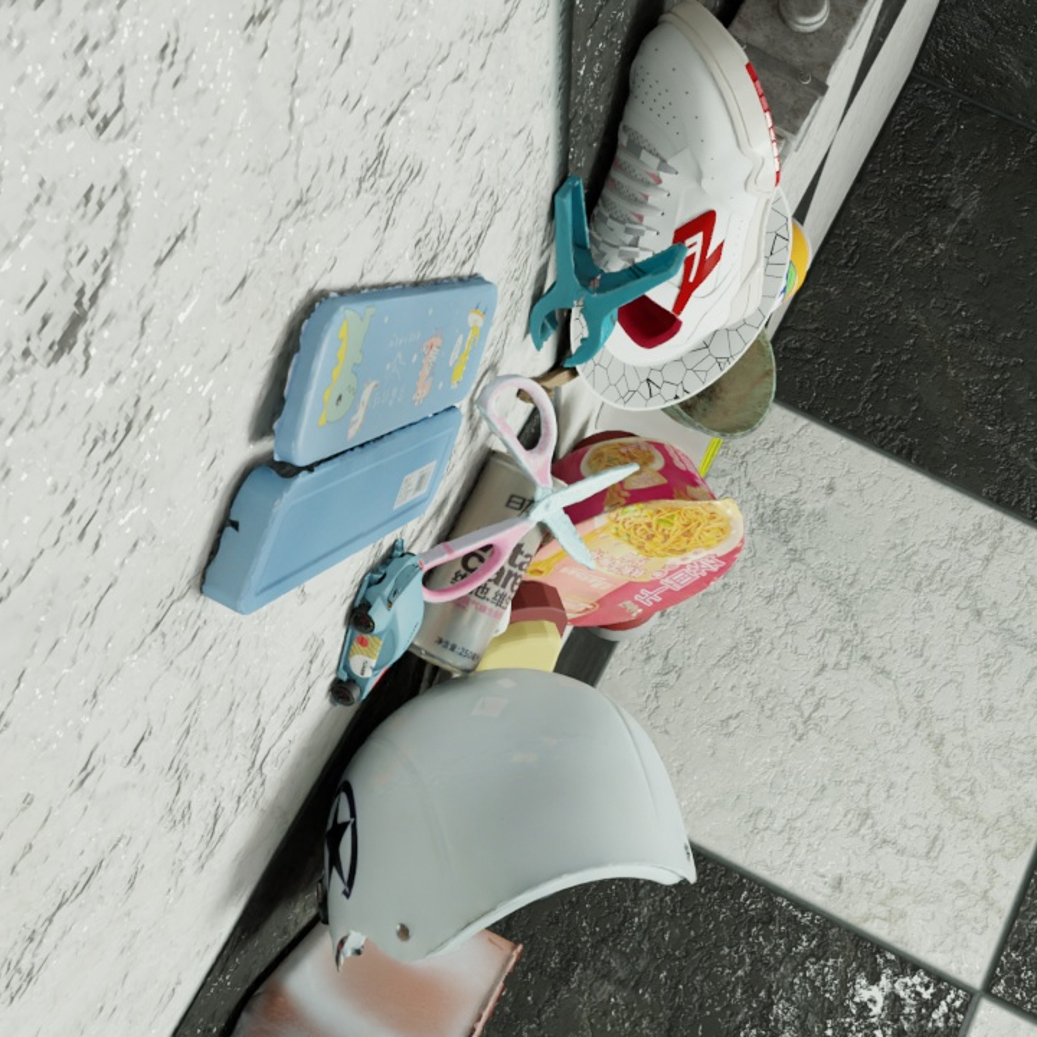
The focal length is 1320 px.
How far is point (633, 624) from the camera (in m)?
1.139
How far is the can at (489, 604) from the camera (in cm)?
82.5
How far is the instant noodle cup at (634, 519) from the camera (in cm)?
101.9
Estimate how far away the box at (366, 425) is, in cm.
55.7
